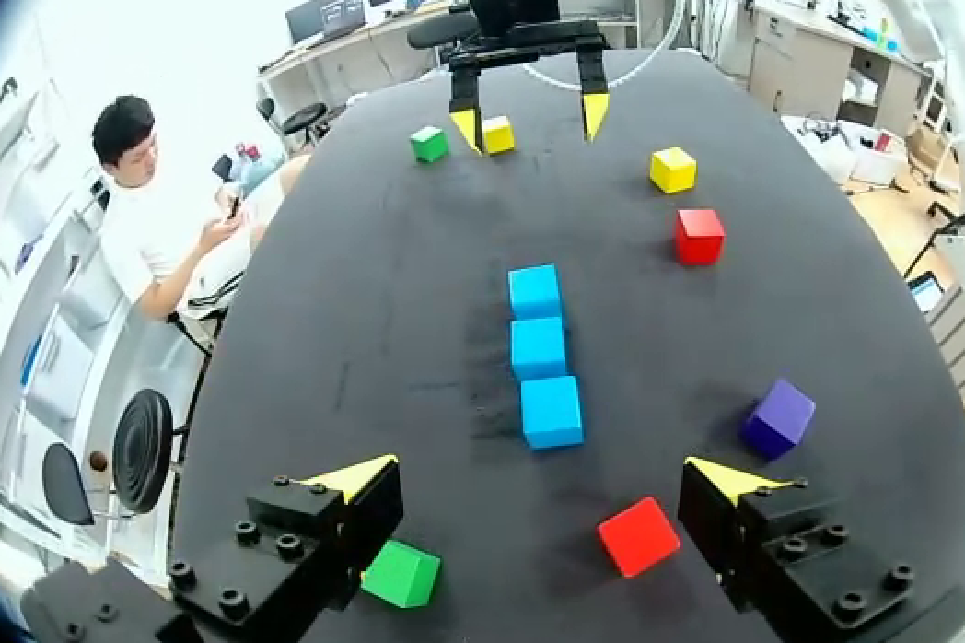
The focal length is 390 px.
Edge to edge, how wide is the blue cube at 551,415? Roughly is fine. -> 3 centimetres
